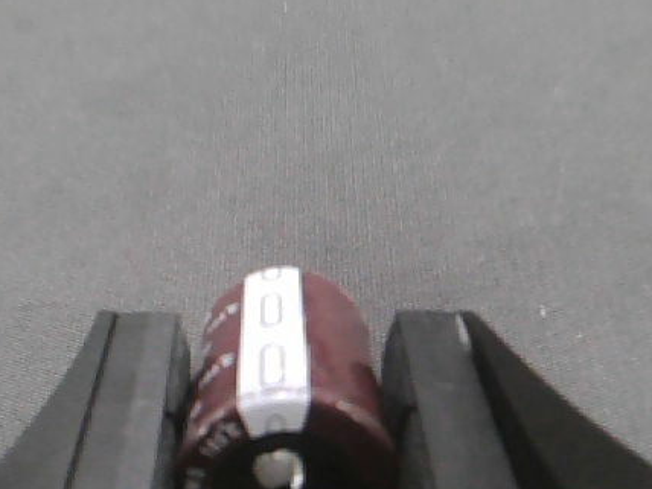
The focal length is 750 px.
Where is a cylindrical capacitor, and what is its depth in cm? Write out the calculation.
Position in the image: (284, 469)
Edges: (189, 409), (380, 409)
Size in pixels = 380 - 189 = 191 px
True size ~ 2.4 cm
Depth = focal length * true size / size in pixels = 750 * 2.4 / 191 = 9.4 cm
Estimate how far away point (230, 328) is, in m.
0.11
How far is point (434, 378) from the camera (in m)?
0.09
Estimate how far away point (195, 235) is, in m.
0.35
